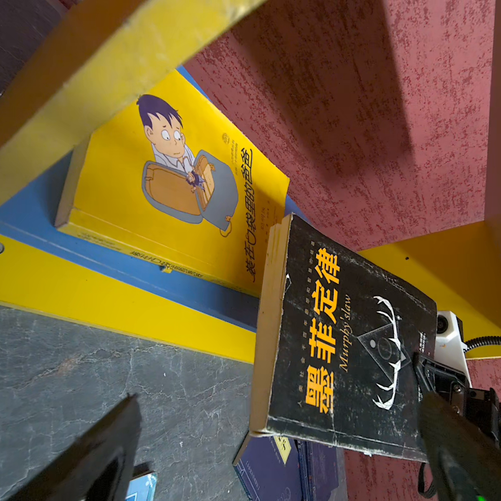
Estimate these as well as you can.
Question: Lining up with the navy book at 264,463 — what's the left/right and up/down move for the gripper? Reply in plain English.
Answer: About 2.1 centimeters to the left and 39.8 centimeters down.

Question: Estimate how much forward motion is left before the fingertips come level with the black book at 345,320. Reply in plain English.
Answer: 11.2 centimeters more.

Question: How much should the hand move in the plane normal to the approach direction to point right at the yellow cartoon-cover book at 175,192? Reply in plain English.
Answer: Translate 7.1 centimeters to the left and 3.2 centimeters up.

Question: The black book at 345,320: left or right of the hand? Reply in plain English.
Answer: Pretty sure it's right.

